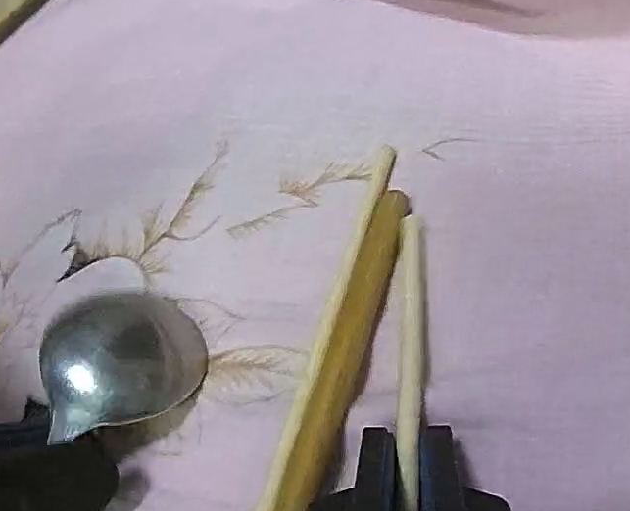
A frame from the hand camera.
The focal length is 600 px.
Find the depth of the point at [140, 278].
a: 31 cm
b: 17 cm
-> b
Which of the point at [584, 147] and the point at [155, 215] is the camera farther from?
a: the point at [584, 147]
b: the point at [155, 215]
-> b
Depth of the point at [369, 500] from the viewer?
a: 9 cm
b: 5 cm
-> a
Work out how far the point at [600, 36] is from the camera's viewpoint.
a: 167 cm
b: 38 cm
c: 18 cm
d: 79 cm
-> c
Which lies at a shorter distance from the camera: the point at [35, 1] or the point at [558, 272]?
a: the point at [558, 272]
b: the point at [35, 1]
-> a
